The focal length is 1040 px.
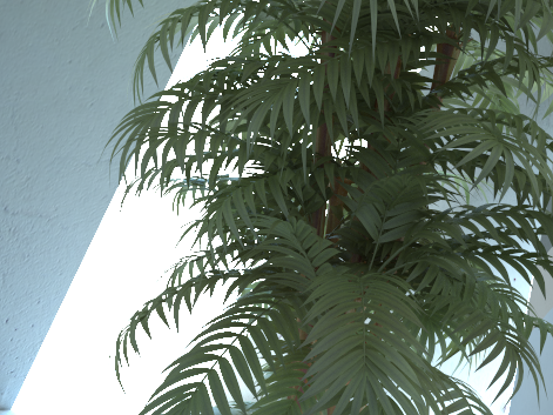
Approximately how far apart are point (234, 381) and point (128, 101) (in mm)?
1335

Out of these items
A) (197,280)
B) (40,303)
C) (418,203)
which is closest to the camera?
(418,203)

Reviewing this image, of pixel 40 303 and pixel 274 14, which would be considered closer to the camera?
pixel 274 14

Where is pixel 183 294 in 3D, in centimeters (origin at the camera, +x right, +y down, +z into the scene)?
(-15, 14, 167)

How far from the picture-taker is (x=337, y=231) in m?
1.57

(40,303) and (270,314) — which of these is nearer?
(270,314)

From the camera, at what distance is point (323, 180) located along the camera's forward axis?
1515 millimetres

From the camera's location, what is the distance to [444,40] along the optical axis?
1565mm

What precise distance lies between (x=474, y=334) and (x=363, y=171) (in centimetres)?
33

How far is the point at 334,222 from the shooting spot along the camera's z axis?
5.62ft

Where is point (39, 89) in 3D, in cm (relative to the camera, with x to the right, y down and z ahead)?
(-58, -29, 250)

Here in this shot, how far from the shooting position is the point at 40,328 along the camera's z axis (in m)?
3.12

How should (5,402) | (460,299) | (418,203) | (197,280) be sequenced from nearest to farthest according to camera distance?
1. (460,299)
2. (418,203)
3. (197,280)
4. (5,402)

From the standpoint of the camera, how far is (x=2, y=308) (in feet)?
9.88

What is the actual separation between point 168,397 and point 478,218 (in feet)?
1.60

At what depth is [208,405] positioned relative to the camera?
138 centimetres

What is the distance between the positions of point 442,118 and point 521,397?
1.85 metres

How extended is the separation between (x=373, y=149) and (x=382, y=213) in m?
0.12

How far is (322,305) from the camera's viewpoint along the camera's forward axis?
1.30 meters

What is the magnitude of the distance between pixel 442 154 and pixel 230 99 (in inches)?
12.8

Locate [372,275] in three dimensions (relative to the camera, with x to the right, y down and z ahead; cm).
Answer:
(13, 9, 142)

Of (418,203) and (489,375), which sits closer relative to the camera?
(418,203)

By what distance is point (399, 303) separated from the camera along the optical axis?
1319mm
